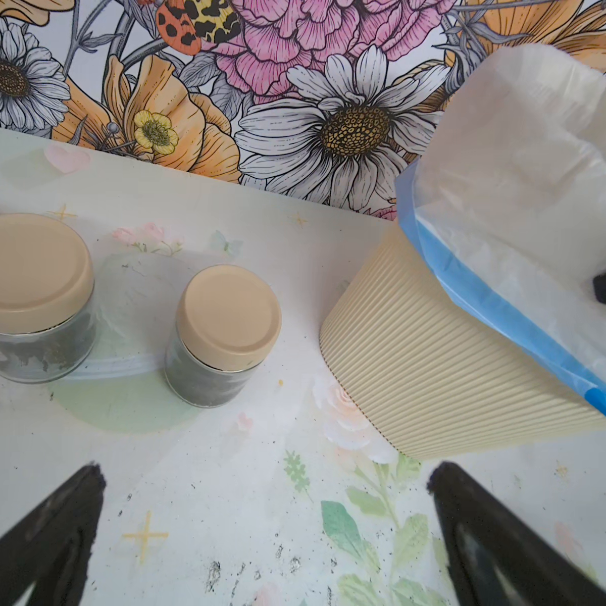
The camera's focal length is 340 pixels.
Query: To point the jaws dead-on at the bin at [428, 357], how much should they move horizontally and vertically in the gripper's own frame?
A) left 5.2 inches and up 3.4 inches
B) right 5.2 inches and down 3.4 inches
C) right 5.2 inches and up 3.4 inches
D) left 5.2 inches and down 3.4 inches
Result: B) right 5.2 inches and down 3.4 inches
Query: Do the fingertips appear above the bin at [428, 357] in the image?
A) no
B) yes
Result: A) no
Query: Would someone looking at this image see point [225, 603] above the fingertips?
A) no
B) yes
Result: A) no
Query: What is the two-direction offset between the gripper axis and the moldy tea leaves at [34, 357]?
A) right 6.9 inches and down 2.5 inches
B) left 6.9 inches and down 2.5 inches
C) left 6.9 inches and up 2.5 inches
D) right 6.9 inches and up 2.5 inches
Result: B) left 6.9 inches and down 2.5 inches
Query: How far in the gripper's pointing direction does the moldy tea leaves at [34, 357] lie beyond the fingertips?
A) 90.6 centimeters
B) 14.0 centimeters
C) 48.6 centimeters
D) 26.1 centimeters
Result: B) 14.0 centimeters
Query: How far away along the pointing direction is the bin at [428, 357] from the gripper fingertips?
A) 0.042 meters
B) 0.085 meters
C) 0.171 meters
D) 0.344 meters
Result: C) 0.171 meters
